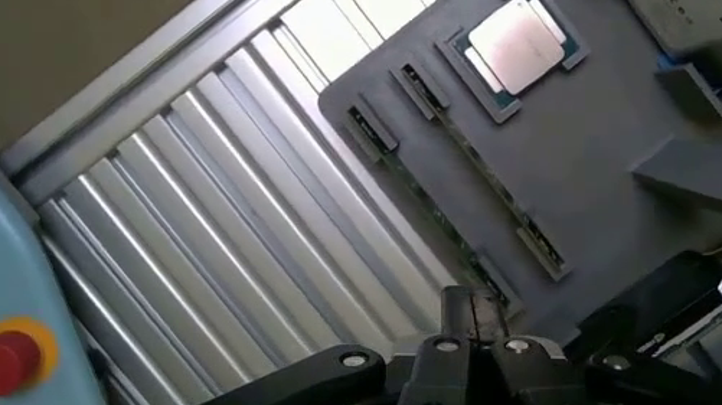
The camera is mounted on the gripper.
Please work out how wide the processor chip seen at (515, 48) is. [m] approximately 0.048 m
